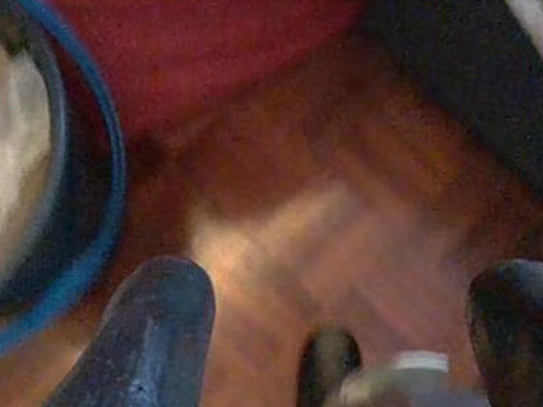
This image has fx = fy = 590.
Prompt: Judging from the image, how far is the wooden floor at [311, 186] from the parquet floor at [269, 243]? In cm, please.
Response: 8

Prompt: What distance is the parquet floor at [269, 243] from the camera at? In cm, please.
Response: 65

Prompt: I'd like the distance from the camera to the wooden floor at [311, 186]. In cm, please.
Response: 66

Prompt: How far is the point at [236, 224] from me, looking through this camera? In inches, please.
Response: 26

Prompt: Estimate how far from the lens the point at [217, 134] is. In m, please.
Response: 0.68

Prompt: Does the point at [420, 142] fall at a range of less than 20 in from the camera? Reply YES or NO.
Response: NO

